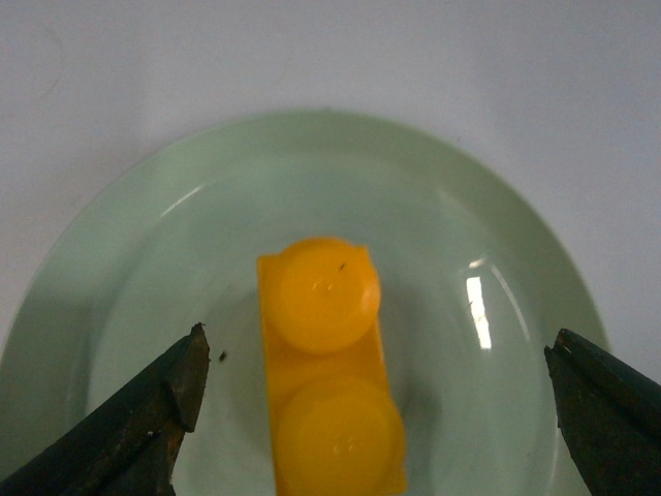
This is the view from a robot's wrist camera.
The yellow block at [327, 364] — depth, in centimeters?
9.0 cm
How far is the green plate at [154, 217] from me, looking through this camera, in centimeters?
14.1 cm
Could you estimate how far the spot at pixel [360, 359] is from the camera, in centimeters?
9.3 cm
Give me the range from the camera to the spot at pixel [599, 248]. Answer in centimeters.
16.7 cm
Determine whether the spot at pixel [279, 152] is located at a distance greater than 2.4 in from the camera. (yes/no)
yes
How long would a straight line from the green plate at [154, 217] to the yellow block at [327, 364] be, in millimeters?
87 mm
